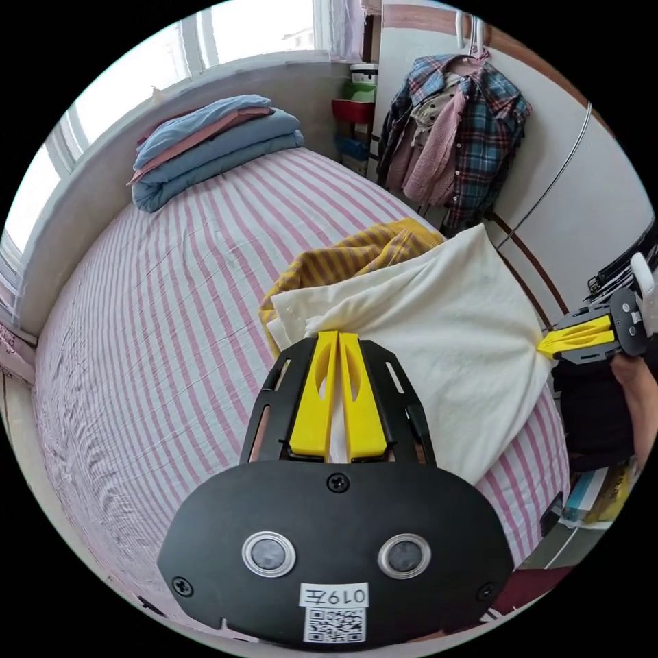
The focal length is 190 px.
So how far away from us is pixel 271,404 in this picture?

76 millimetres

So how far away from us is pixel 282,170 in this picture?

342 millimetres

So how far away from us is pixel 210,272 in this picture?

266 millimetres

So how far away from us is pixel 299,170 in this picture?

338 millimetres

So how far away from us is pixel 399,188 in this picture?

661 millimetres

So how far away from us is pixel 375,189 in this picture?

309 millimetres

